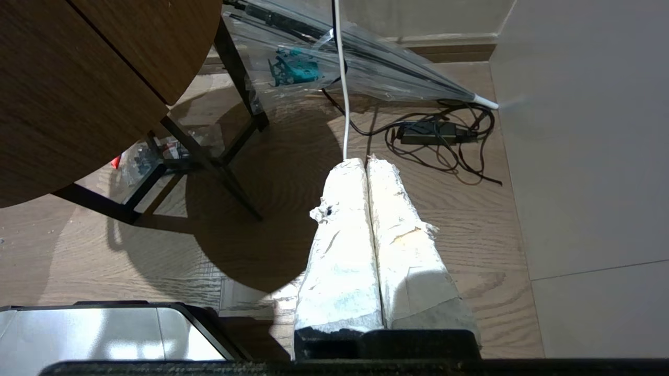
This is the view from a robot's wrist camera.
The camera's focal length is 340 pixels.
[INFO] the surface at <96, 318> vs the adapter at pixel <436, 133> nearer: The surface at <96, 318>
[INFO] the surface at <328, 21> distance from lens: 0.62 m
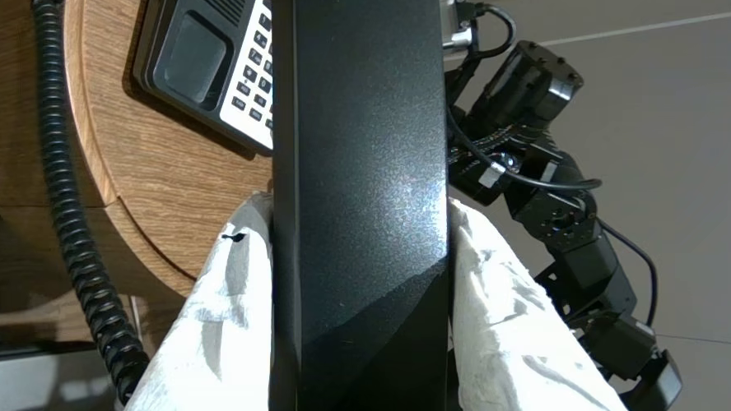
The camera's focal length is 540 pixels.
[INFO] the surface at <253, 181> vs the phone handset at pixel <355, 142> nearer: The phone handset at pixel <355, 142>
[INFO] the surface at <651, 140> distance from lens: 0.93 m
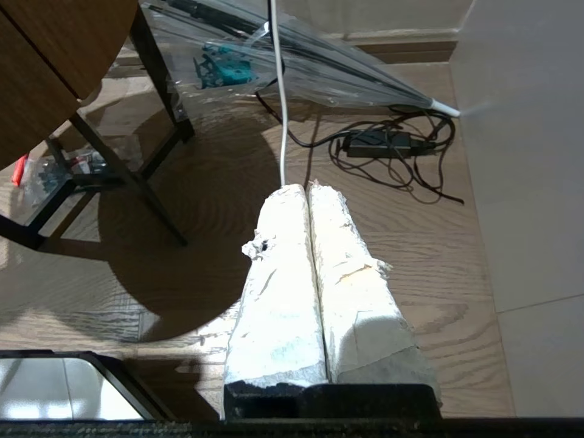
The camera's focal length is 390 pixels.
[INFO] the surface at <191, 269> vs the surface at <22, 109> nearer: The surface at <22, 109>
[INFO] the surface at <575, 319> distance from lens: 0.45 m
